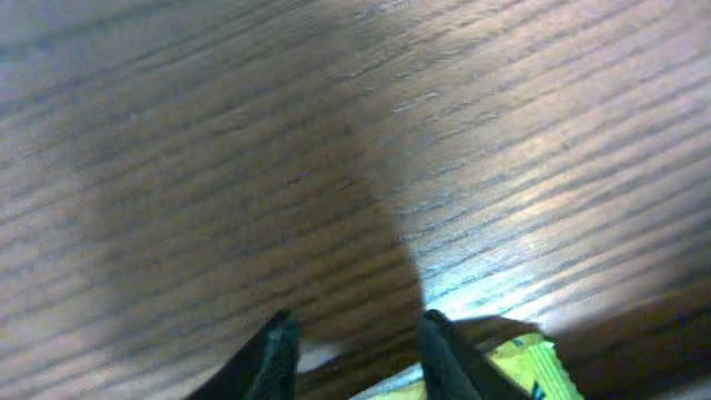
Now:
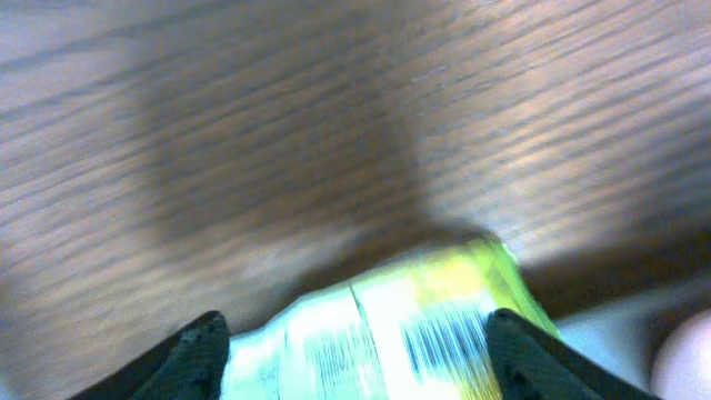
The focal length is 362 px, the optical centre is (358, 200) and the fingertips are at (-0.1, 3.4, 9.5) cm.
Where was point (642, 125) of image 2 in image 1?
[679, 160]
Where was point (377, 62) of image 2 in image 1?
[347, 89]
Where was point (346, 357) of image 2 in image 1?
out of view
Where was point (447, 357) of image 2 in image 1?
out of view
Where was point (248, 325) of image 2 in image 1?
out of view
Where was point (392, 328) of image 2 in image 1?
out of view
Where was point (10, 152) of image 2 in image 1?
out of view
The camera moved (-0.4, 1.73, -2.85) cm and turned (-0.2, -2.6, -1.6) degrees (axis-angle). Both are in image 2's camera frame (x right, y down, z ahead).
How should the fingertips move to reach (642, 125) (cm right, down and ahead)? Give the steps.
Match in image 1: (679, 160)
Lens distortion: small
Corrected for the turn = (679, 160) rotated by (0.2, 2.6, 1.6) degrees = (711, 167)
Disparity in x = 711 - 642 = 69 px
Pixels from centre = 711 - 358 = 353 px
Depth = (focal length × move right - pixels from centre × move ahead) / disparity = (362 × (-0.4) - 353 × (-2.85)) / 69 = (-144.8 - (-1006.05)) / 69 = 861.25 / 69 = 12.5 cm
Right of the camera ≈ 10.0 cm
Down from the camera ≈ -2.7 cm
From the fingertips = (right, down, depth) - fingertips = (10.0, -2.7, 12.5) - (-0.1, 3.4, 9.5) = (10.1, -6.1, 3.0) cm
Would closing now pinch that exact spot? no
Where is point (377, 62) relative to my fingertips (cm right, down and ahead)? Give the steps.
Match in image 1: (347, 89)
Lens distortion: small
Corrected for the turn = (347, 89) rotated by (0.2, 2.6, 1.6) degrees = (367, 88)
Disparity in y = 88 - 62 = 26 px
Pixels from centre = 88 - 200 = -112 px
Depth = (focal length × move down - pixels from centre × move ahead) / disparity = (362 × 1.73 - (-112) × (-2.85)) / 26 = (626.26 - 319.2) / 26 = 307.06 / 26 = 11.8 cm
Right of the camera = (x - centre x) × depth / focal length = (377 - 358) × 11.8 / 362 = 0.6 cm
Down from the camera = (y - centre y) × depth / focal length = (62 - 200) × 11.8 / 362 = -4.5 cm
From the fingertips = (right, down, depth) - fingertips = (0.6, -4.5, 11.8) - (-0.1, 3.4, 9.5) = (0.7, -7.9, 2.3) cm
Would closing now pinch that exact spot? no
